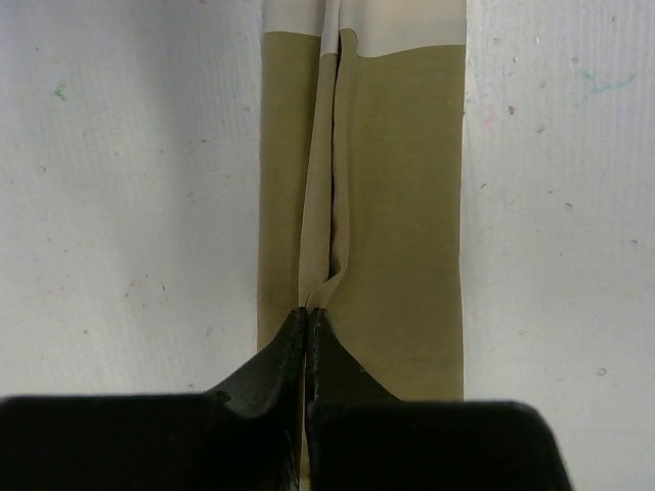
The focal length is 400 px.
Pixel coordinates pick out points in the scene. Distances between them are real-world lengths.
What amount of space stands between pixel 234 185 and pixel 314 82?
5.5 cm

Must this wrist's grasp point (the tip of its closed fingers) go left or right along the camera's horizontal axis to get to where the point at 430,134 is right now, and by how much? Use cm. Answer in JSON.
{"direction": "right", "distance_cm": 4.8}

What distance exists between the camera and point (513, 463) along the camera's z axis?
0.100 feet

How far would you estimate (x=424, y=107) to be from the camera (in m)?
0.16

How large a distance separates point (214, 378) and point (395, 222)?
11.6cm

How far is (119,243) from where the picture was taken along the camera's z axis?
0.18 metres

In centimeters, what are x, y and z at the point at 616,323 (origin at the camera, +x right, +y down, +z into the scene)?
(13.8, 3.7, 19.2)

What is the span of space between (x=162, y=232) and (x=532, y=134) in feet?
0.56

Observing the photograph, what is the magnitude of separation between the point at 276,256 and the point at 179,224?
0.05m

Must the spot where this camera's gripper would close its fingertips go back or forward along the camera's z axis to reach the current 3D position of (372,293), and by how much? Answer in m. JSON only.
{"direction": "forward", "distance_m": 0.028}

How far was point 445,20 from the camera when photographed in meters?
0.16

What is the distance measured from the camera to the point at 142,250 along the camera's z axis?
18.0 cm

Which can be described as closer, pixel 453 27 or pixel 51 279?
pixel 453 27

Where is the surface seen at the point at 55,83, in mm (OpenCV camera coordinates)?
(-116, -69, 164)

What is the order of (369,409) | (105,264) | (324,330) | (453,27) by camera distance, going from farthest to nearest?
(105,264) > (453,27) > (324,330) > (369,409)

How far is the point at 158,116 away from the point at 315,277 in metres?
0.10

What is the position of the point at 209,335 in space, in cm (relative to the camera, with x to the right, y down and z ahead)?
(-5.9, 4.1, 18.9)

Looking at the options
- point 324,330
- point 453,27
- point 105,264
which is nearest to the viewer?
point 324,330

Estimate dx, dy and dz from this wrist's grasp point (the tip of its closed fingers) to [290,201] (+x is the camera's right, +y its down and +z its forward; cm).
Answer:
(-1.0, -4.4, 1.9)

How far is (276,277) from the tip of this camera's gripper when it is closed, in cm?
3.4

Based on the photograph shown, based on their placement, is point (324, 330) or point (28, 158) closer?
point (324, 330)

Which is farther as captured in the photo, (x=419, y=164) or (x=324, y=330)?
(x=419, y=164)

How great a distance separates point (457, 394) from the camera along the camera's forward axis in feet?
0.62

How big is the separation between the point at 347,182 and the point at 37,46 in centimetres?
13.8

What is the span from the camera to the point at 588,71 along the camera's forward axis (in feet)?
0.55

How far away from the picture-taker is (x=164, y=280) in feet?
0.60

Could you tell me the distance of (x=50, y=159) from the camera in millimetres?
170
